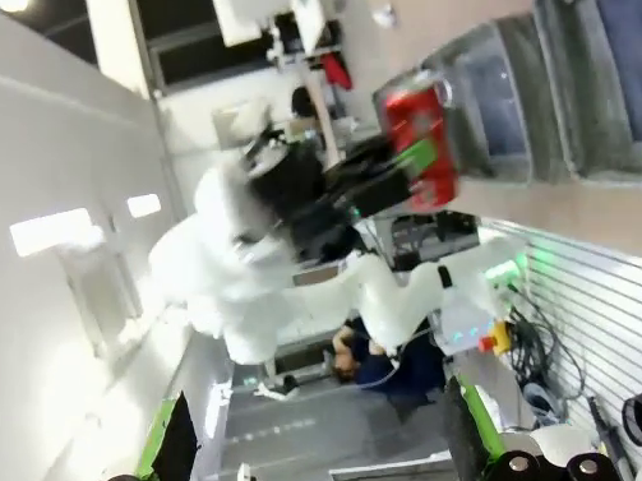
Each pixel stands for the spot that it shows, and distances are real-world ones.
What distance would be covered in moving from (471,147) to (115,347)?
9.833 feet

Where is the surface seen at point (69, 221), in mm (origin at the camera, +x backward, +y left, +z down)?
(-2998, 1783, -162)

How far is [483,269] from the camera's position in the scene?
105.7 cm

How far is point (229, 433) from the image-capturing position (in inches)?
178.40

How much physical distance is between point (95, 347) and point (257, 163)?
282.3cm

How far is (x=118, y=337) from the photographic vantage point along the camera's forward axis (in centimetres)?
316.8

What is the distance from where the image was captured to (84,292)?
2.90 m

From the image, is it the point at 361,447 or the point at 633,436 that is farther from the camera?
the point at 361,447

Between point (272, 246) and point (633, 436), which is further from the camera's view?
point (633, 436)

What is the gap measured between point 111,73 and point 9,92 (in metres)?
3.62

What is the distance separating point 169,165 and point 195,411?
380.6 centimetres

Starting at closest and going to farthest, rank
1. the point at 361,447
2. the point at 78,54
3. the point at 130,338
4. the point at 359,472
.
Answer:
1. the point at 359,472
2. the point at 130,338
3. the point at 361,447
4. the point at 78,54

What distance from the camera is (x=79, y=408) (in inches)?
90.91

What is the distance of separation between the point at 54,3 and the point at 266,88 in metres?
3.45

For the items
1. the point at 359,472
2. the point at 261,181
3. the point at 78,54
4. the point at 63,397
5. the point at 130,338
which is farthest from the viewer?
the point at 78,54

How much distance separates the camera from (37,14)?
5240 millimetres

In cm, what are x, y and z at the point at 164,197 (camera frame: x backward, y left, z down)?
(-602.5, 209.8, -60.3)

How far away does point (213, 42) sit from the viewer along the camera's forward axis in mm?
6241

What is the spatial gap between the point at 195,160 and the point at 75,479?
543.7 cm

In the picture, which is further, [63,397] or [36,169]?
[36,169]

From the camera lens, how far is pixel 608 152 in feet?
1.45

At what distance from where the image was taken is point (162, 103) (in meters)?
6.45

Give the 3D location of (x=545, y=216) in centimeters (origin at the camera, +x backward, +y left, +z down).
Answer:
(-65.1, -33.9, -4.1)
